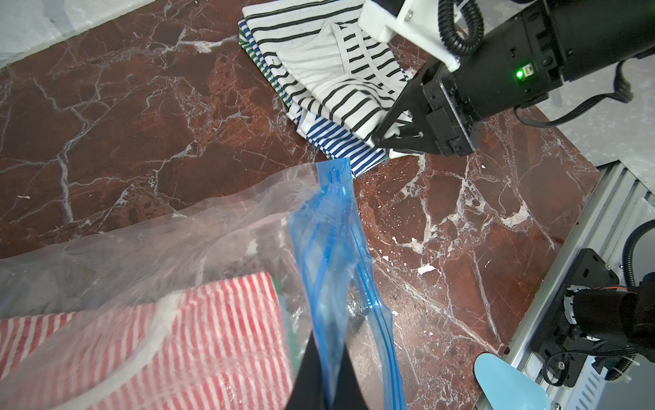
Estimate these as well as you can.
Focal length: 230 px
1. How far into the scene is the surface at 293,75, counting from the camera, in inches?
That's 13.3 inches.
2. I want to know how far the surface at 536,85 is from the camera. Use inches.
Depth: 6.4 inches.
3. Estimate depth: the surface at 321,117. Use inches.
The camera is 12.8 inches from the surface at 321,117.
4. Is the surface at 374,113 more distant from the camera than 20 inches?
no
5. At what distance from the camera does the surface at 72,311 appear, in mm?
That's 242 millimeters.
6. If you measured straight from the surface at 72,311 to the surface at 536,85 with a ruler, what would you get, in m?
Estimated: 0.464 meters.
